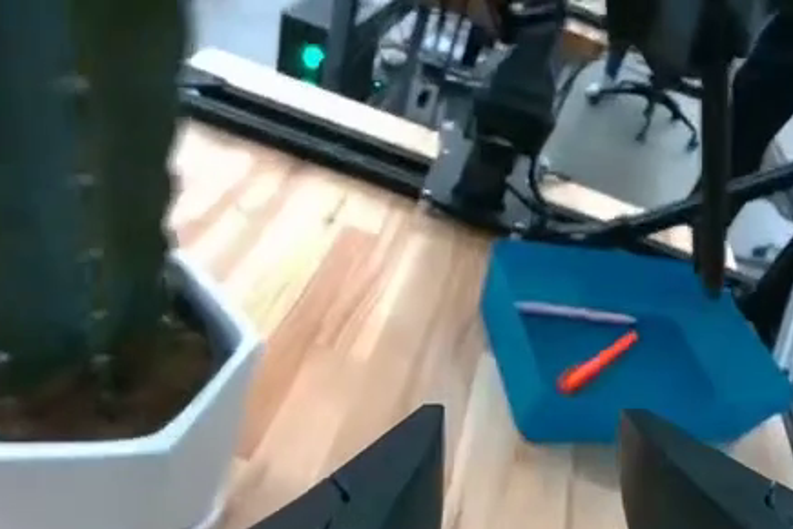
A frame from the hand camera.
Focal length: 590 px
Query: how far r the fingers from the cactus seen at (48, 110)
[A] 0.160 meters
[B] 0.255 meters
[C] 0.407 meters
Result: A
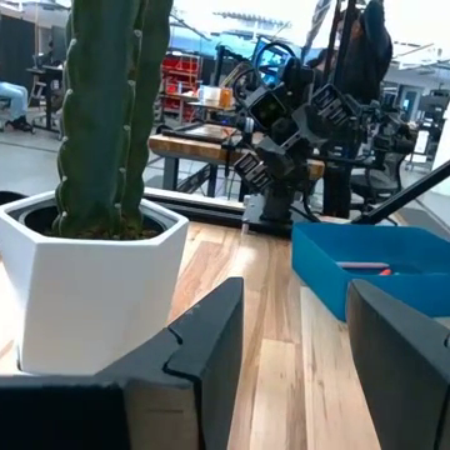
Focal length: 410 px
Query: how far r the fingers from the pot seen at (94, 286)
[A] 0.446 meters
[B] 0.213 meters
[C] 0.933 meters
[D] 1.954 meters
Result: B
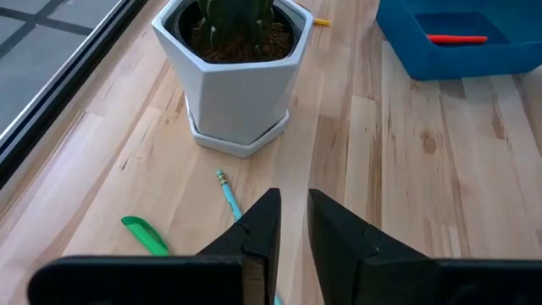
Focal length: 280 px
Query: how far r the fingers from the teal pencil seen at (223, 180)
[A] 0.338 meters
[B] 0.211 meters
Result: B
